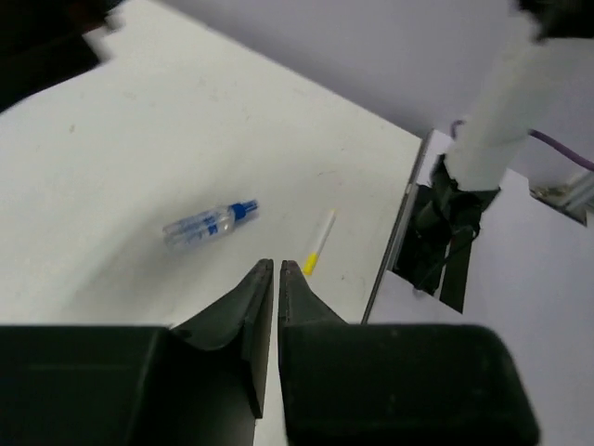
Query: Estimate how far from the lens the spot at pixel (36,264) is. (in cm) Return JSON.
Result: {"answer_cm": 39.9}
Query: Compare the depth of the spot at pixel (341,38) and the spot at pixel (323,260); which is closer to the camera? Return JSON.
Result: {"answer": "spot at pixel (323,260)"}
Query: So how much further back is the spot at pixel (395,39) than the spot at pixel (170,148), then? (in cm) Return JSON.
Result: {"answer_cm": 12.6}
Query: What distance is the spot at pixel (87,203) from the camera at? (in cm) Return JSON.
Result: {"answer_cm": 45.7}
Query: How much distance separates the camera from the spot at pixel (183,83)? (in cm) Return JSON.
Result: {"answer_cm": 63.4}
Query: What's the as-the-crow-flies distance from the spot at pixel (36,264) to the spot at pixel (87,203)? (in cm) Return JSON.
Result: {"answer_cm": 9.5}
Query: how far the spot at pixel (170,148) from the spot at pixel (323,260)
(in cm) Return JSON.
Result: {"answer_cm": 28.1}
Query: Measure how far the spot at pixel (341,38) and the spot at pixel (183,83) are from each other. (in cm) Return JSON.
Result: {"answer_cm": 31.8}
